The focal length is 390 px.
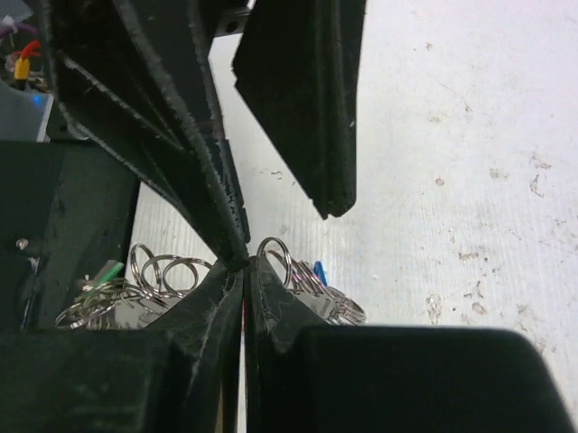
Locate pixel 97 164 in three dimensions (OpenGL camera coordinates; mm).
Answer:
(-156, 42, -305)

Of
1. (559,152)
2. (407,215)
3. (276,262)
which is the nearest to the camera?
(276,262)

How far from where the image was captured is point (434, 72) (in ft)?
1.19

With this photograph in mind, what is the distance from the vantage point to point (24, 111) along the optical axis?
1.039ft

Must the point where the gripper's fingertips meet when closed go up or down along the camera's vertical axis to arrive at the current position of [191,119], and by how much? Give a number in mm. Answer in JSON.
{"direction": "up", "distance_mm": 41}

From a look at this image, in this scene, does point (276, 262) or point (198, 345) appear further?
point (276, 262)

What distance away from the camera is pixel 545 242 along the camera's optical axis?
0.32 metres

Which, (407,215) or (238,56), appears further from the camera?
(407,215)

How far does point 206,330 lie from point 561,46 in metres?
0.44

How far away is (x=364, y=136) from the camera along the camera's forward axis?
334 mm

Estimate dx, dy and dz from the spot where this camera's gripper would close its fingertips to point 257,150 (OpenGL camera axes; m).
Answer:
(-0.009, 0.073, -0.174)

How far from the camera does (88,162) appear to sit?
305mm

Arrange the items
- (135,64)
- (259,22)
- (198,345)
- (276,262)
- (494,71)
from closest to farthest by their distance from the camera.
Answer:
(198,345)
(135,64)
(259,22)
(276,262)
(494,71)

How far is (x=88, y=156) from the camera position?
30.7 centimetres

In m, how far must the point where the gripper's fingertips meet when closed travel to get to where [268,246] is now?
0.15

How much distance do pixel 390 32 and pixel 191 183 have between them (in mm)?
332

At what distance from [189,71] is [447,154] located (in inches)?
11.43

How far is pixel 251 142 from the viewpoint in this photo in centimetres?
32.4

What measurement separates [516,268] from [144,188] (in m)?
0.29

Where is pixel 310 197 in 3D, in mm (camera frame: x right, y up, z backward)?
(7, 7, -143)

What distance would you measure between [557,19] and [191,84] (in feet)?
1.44

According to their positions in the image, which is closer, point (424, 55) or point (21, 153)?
point (21, 153)

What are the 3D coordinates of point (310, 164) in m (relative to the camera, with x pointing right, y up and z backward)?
(0.007, 0.018, -0.137)

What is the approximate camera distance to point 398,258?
302mm

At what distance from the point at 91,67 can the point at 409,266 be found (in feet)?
0.84

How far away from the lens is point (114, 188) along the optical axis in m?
0.30

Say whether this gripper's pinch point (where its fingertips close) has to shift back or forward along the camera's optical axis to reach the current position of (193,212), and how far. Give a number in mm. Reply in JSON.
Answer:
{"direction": "back", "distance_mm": 32}
